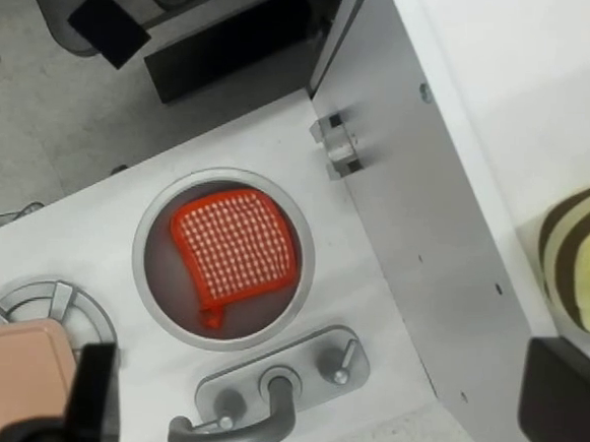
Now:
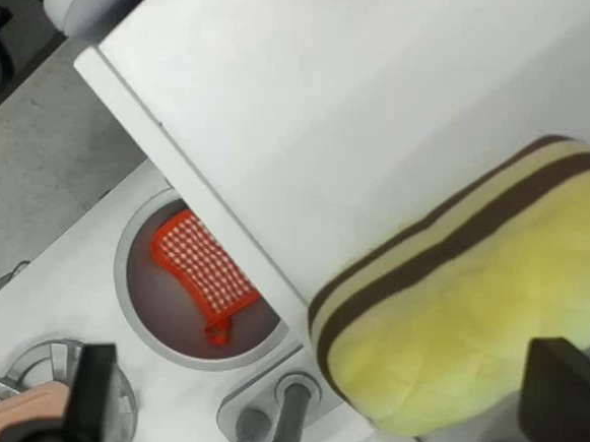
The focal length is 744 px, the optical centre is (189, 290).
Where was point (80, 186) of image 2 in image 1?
[65, 163]
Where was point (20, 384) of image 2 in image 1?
[9, 316]
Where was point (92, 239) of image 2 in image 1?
[121, 197]
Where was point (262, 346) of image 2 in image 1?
[257, 336]
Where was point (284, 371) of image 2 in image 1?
[271, 363]
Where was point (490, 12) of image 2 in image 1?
out of view
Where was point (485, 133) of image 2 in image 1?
out of view
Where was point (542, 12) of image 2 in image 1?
out of view
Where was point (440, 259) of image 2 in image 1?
out of view
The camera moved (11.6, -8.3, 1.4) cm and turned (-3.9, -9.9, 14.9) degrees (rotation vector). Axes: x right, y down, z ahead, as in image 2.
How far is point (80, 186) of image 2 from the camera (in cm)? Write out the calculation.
Match in image 1: (65, 163)
Lens distortion: small
With the camera's turn undone = (65, 163) rotated by (3.9, 9.9, -14.9) degrees = (158, 133)
Shift in x = 158 - 80 = 78 px
Pixels from centre = 158 - 189 = -31 px
Depth = (focal length * move right - pixels from centre * move ahead) / shift = (744 * 11.6 - (-31) * 1.4) / 78 = (8630.4 - (-43.4)) / 78 = 8673.8 / 78 = 111.2 cm
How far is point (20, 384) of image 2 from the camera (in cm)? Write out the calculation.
Match in image 1: (9, 316)
Lens distortion: small
With the camera's turn undone = (9, 316) rotated by (3.9, 9.9, -14.9) degrees = (146, 294)
Shift in x = 146 - 20 = 126 px
Pixels from centre = 146 - 189 = -43 px
Depth = (focal length * move right - pixels from centre * move ahead) / shift = (744 * 11.6 - (-43) * 1.4) / 126 = (8630.4 - (-60.2)) / 126 = 8690.6 / 126 = 69.0 cm
